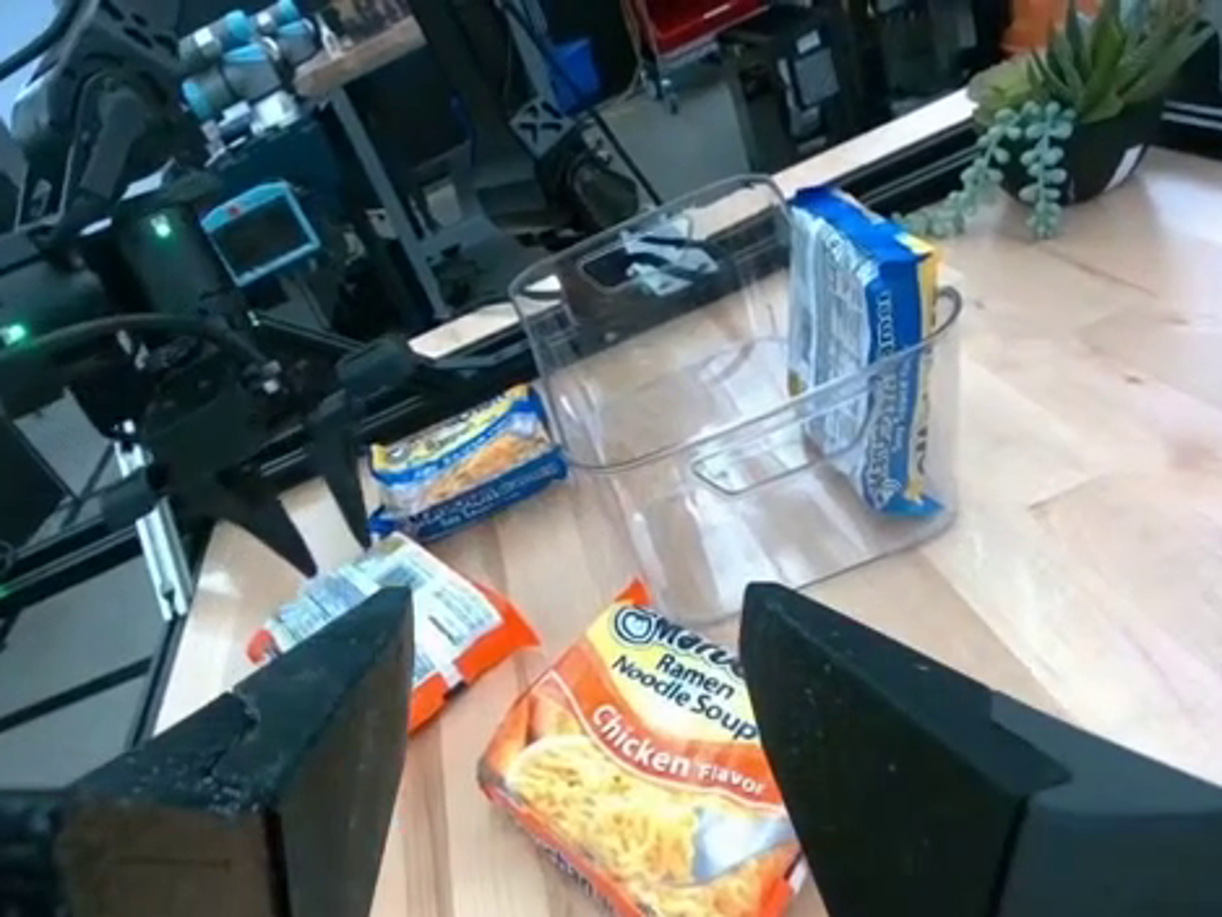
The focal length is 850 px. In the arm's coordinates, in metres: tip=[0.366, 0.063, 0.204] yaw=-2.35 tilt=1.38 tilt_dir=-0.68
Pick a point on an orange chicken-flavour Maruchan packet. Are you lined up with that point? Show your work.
Orange chicken-flavour Maruchan packet: pixel (626, 764)
Spot straight below the gripper: below the image
Gap right in the image: about -0.047 m
Gap up in the image: about 0.118 m
Image right, in the arm's axes = (cos(yaw), sin(yaw)) = (cos(-2.35), sin(-2.35)) = (-0.703, -0.711)
Image up, in the arm's axes = (-sin(yaw), cos(yaw)) = (0.711, -0.703)
Move = gap right * image right + gap up * image up = -0.047 * (-0.703, -0.711) + 0.118 * (0.711, -0.703) = (0.117, -0.050) m
Target = tip + move = (0.366, 0.063) + (0.117, -0.050) = (0.483, 0.013) m
Distance to move = sqrt(0.117^2 + (-0.050)^2) = 0.127 m
Lined up (within 0.02 m)? 0.127 >= 0.02, so no
